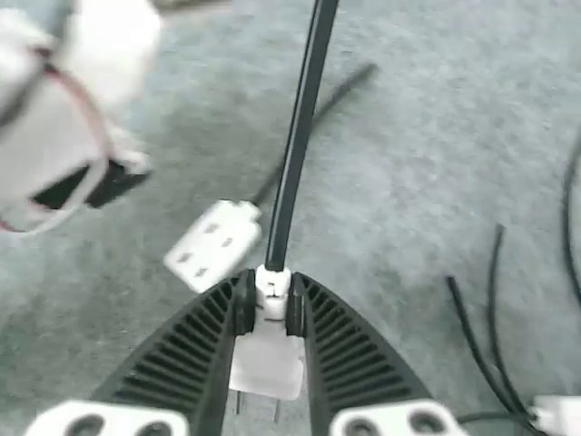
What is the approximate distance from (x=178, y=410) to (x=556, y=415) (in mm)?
224

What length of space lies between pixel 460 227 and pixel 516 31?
150 mm

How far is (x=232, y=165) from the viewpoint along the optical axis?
10.39 inches

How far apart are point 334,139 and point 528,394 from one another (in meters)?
0.19

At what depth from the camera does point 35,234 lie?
0.25 metres

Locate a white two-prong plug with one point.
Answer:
(265, 364)

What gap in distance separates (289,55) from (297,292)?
0.686ft

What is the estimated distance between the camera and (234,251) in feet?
0.82

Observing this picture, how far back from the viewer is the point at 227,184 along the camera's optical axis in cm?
26.1

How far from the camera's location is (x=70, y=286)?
9.67 inches

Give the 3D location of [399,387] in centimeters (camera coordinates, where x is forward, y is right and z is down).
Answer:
(8.2, 2.3, 3.5)

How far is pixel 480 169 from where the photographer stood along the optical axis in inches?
10.45

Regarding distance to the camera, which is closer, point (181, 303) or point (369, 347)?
point (369, 347)

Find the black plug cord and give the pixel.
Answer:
(300,135)

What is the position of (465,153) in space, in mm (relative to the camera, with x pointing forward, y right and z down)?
(268, 116, -39)

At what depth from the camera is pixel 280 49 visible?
11.14 inches

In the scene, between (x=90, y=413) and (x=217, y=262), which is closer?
(x=90, y=413)

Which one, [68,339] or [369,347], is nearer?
[369,347]

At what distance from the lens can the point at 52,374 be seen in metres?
0.23
